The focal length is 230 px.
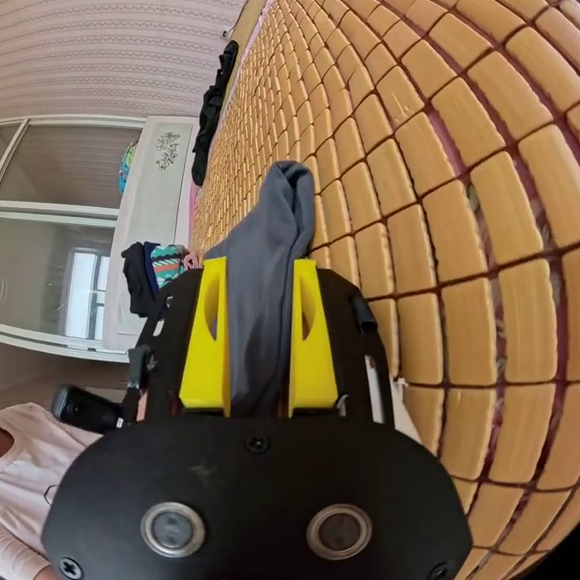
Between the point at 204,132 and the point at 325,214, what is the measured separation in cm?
100.4

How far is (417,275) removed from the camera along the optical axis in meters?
0.091

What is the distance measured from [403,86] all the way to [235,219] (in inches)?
13.99

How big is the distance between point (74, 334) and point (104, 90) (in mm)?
1820

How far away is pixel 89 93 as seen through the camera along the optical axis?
0.902 m

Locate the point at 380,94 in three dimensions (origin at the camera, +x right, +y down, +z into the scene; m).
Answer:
(0.056, -0.106, 0.096)

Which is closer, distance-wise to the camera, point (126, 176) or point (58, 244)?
point (58, 244)

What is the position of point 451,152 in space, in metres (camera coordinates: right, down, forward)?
(0.067, -0.051, 0.070)

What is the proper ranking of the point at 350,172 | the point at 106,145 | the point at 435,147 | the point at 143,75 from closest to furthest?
the point at 435,147, the point at 350,172, the point at 143,75, the point at 106,145

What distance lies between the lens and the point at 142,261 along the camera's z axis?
732 mm

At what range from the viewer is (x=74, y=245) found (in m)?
1.130

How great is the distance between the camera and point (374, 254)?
0.113m

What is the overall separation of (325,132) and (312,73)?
88 mm

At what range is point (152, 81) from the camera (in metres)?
1.030

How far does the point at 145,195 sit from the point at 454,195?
5.461ft

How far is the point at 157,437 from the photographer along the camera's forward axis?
0.044 metres

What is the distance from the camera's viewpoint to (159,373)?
0.063 m

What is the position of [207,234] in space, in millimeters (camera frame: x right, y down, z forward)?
(-241, -160, 636)

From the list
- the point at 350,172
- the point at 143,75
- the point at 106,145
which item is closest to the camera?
the point at 350,172

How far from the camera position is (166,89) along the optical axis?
112.6cm

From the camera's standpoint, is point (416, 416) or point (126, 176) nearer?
point (416, 416)

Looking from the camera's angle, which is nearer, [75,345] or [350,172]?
[350,172]

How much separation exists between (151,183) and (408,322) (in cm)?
170.6
